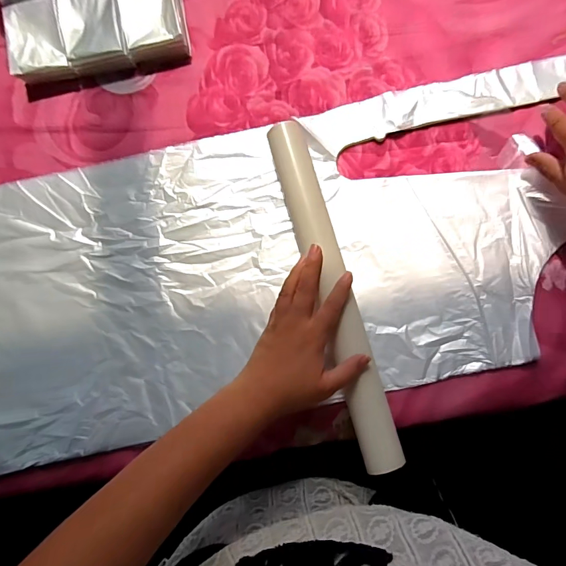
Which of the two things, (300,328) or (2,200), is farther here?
(2,200)

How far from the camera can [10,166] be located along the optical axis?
1.665 feet

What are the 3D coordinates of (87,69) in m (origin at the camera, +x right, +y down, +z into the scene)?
(-0.206, -0.231, 0.496)

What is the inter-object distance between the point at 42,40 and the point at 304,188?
336mm

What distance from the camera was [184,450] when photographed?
0.31 metres

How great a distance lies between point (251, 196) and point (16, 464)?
1.220 feet

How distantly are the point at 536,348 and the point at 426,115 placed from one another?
27.1 centimetres

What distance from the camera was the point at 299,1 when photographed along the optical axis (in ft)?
1.57

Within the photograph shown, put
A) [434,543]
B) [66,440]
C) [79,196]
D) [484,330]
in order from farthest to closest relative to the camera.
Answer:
[79,196], [66,440], [484,330], [434,543]

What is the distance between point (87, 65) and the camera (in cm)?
49.4

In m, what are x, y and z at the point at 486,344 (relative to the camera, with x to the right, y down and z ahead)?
(0.210, 0.064, 0.369)

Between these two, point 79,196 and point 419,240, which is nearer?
point 419,240

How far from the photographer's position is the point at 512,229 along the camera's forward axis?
38.6 cm

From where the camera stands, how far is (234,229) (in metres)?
0.45

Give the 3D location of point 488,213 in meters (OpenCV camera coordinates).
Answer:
(0.220, -0.072, 0.394)

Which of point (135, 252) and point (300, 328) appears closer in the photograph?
point (300, 328)

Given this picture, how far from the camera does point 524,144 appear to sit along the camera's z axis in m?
0.39

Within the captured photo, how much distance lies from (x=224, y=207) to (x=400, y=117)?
8.43 inches

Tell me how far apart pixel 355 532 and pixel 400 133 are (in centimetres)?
40.3

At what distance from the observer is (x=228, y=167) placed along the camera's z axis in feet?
1.51

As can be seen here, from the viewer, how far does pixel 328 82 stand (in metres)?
0.46

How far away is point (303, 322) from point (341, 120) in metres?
0.23

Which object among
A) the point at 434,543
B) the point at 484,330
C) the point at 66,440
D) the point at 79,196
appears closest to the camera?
the point at 434,543
